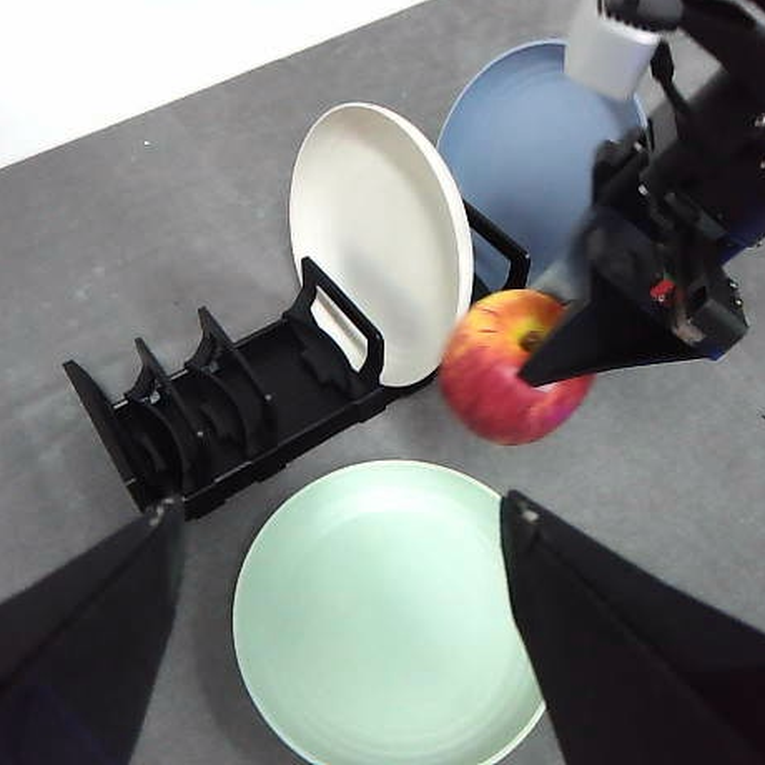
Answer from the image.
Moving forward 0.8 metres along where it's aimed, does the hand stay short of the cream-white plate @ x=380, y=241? No
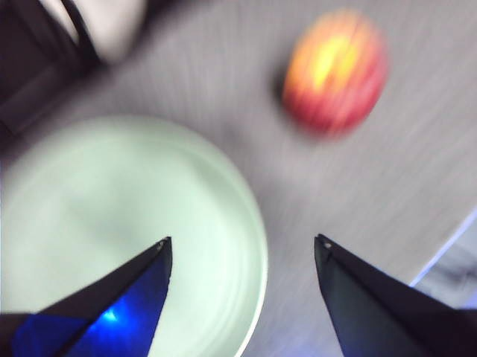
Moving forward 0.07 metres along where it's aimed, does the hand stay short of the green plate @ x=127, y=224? Yes
